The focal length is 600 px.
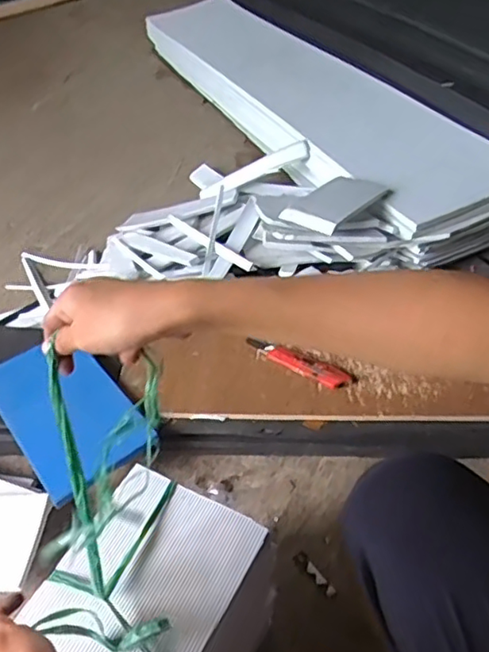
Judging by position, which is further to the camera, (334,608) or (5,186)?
(5,186)

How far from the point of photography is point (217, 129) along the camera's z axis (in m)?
1.625

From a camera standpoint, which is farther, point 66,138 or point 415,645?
point 66,138

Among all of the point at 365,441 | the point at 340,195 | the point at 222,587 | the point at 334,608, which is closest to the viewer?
the point at 222,587

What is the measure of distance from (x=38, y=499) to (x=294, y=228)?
54.3 cm

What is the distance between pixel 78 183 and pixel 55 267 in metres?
0.334

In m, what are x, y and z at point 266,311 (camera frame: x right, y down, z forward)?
(0.013, -0.009, 0.353)

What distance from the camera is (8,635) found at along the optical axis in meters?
0.391

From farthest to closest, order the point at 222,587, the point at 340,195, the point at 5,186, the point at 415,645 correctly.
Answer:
the point at 5,186 > the point at 340,195 > the point at 222,587 > the point at 415,645

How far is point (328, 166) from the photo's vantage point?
1.199 metres

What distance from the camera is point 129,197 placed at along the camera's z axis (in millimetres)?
1385

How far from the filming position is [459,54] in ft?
3.856

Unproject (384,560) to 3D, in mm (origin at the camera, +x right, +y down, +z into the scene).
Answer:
(91, 151, 392)

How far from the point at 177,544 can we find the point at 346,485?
340 millimetres

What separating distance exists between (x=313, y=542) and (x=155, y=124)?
1.203 meters

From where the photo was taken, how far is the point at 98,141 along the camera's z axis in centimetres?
156.7

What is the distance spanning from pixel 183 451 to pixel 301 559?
23.4 centimetres

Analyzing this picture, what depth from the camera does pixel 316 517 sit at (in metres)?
0.795

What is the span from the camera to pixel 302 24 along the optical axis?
1676mm

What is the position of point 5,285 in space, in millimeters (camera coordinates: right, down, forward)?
(-479, -82, 1232)

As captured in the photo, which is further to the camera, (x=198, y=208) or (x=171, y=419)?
(x=198, y=208)

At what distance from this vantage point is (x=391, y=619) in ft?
1.319

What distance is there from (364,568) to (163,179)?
3.958 ft
